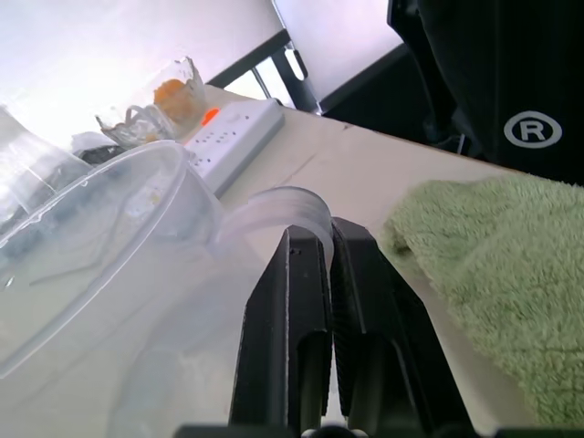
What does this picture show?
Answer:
A black gripper holds the rim of a clear plastic container over a light tabletop, with a green cloth, a white power strip and a black item nearby.
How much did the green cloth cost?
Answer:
Can't tell from the photo
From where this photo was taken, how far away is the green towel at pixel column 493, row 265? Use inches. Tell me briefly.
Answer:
Around 5.5 in.
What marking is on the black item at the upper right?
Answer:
A white circled letter R
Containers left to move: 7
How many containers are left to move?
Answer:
7 containers
